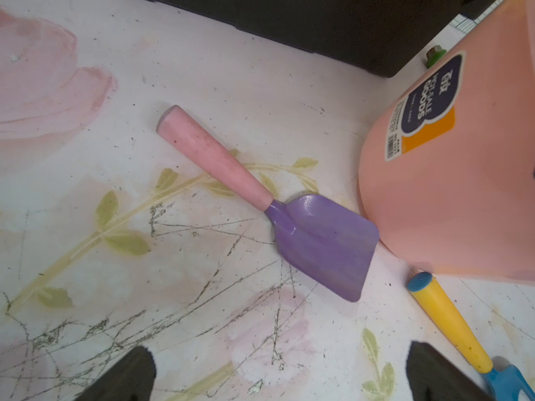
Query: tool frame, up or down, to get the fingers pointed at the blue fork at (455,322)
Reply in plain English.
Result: Move the gripper down.
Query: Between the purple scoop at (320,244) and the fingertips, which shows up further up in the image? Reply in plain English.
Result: In the image, the purple scoop at (320,244) appears further up.
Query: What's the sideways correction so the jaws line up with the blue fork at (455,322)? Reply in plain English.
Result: Looks like 159 millimeters to the right.
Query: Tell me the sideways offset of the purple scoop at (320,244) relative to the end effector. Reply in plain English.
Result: It's 35 millimeters to the right.
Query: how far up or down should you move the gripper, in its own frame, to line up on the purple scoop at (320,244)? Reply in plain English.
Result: Go 46 millimeters down.
